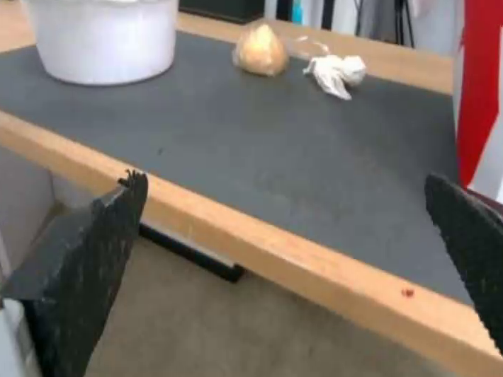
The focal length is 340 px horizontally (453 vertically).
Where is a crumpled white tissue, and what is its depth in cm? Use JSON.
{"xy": [337, 71], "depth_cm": 51.4}
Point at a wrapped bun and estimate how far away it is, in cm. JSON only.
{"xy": [261, 50], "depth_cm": 53.7}
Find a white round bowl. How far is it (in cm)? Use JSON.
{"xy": [100, 22], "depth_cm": 42.7}
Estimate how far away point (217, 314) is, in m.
1.20
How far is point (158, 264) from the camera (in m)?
1.35
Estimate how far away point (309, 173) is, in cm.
35.6
